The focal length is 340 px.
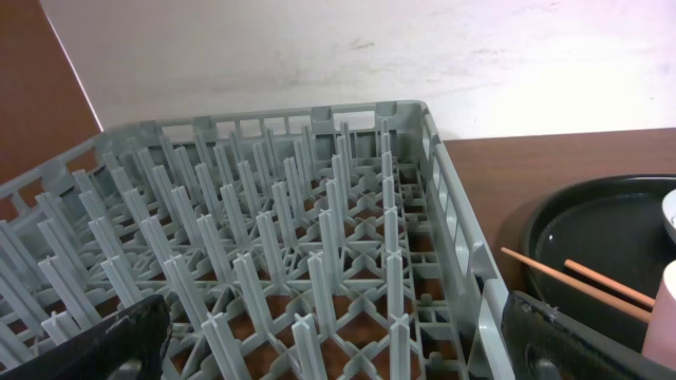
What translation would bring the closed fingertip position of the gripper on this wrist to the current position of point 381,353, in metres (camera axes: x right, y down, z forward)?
(0.033, 0.086, 0.158)

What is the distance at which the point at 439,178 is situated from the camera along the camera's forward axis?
0.33 metres

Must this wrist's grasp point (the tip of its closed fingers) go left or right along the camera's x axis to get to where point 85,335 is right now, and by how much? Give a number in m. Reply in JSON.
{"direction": "left", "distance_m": 0.051}

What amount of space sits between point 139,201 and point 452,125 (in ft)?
1.61

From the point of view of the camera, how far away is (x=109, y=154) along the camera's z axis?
1.720 ft

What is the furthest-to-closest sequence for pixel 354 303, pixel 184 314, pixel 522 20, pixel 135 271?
pixel 522 20 → pixel 135 271 → pixel 184 314 → pixel 354 303

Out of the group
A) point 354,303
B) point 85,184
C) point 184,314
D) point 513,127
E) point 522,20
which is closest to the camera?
point 354,303

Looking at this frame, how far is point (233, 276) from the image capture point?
34.1 centimetres

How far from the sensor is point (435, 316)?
27.6 centimetres

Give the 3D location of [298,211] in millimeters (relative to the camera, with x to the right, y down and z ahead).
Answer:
(-49, 25, 416)

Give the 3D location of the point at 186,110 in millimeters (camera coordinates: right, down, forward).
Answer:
(-281, -149, 630)

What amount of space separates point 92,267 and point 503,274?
44.8cm

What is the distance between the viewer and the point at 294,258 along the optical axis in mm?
350

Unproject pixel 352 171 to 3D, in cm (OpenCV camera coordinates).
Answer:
(1.9, -2.8, 50.0)

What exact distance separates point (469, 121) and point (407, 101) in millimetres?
160

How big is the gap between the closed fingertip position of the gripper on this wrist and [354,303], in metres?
0.20

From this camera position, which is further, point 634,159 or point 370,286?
point 634,159

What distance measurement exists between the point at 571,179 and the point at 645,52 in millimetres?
245

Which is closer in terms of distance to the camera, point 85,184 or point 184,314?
point 184,314

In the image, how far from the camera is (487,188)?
457 mm

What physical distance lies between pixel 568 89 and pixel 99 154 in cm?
73.7

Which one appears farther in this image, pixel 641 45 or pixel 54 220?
pixel 641 45

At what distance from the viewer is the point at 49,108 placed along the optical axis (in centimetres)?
56.9

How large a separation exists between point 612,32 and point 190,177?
2.139ft

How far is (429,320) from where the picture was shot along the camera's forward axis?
0.28m

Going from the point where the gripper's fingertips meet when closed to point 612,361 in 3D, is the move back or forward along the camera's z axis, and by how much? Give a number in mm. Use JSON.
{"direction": "back", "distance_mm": 36}

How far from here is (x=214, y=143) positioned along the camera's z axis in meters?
0.55
